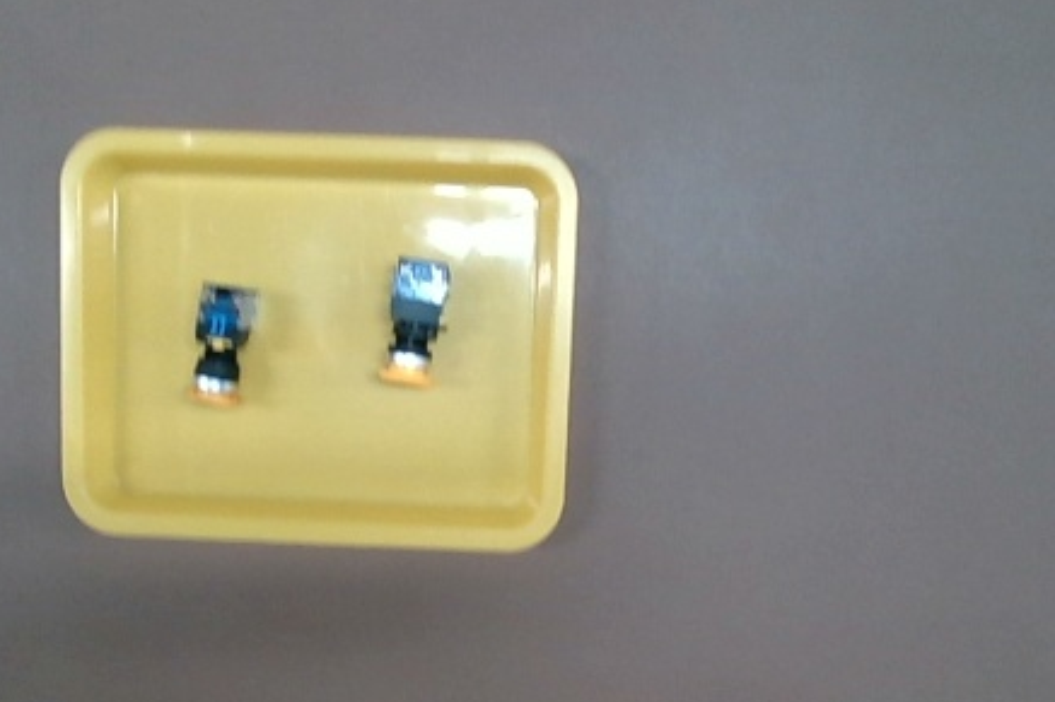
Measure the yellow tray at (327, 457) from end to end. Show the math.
Actual size ≈ 33.3 cm
Edges: (62, 328), (571, 348)
Size in the image = √((571 - 62)² + (348 - 328)²) = 509 px
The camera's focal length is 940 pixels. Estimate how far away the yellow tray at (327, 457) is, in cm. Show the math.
Distance from the camera = focal length · actual size / size in the image = 940 · 33.3 / 509 = 61.5 cm
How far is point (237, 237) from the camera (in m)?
0.628
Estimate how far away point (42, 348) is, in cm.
63.6
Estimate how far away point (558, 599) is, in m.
0.647
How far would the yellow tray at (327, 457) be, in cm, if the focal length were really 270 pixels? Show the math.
Distance from the camera = focal length · actual size / size in the image = 270 · 33.3 / 509 = 17.7 cm
